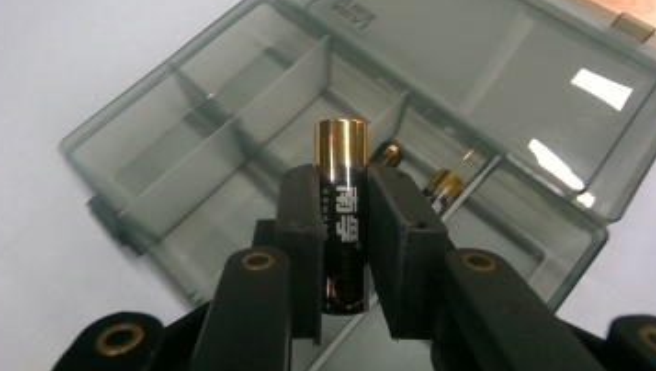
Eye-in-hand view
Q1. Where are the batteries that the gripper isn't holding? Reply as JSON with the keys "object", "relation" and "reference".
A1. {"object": "batteries", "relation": "in", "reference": "compartment box"}

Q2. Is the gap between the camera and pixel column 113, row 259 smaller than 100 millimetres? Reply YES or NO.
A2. NO

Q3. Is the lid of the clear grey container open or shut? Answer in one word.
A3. Open

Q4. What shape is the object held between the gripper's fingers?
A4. It is a cylinder.

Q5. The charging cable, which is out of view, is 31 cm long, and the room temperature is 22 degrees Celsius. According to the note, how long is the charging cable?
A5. The charging cable is 31 cm long.

